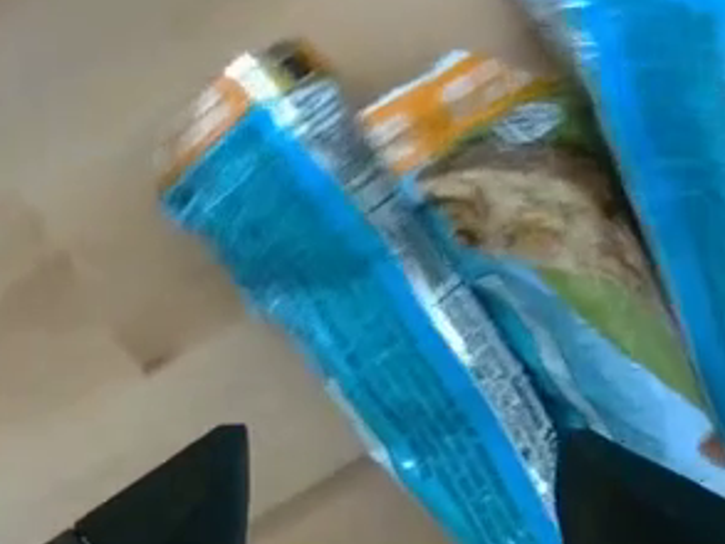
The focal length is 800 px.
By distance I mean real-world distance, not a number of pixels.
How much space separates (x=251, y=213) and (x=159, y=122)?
0.092 ft

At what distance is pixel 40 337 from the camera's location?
155 millimetres

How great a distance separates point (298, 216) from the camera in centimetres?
13.6

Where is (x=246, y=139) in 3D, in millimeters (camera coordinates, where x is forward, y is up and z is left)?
(137, 22, 20)

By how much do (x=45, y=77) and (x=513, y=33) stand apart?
0.280ft

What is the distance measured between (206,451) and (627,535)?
4.8 centimetres

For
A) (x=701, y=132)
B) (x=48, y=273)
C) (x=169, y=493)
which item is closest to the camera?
(x=169, y=493)

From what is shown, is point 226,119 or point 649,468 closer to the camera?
point 649,468

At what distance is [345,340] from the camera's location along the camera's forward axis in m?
0.14

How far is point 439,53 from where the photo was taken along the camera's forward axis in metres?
0.15

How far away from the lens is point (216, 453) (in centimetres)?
9.4

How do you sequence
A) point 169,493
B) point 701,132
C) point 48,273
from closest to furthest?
point 169,493
point 701,132
point 48,273

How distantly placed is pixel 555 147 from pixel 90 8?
0.09m

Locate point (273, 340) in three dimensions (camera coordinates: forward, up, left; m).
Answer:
(0.158, -0.014, 0.018)

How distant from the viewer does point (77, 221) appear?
0.495 ft

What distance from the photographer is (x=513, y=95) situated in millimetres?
140

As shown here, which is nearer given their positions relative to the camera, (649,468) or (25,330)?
(649,468)

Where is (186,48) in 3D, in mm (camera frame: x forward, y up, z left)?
(146, 40, 32)

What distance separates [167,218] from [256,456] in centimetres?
5.2

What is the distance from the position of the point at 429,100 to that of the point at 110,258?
6.7 cm

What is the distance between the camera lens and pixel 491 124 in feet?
0.45

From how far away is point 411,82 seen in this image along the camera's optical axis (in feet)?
0.45

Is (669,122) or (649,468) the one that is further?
(669,122)
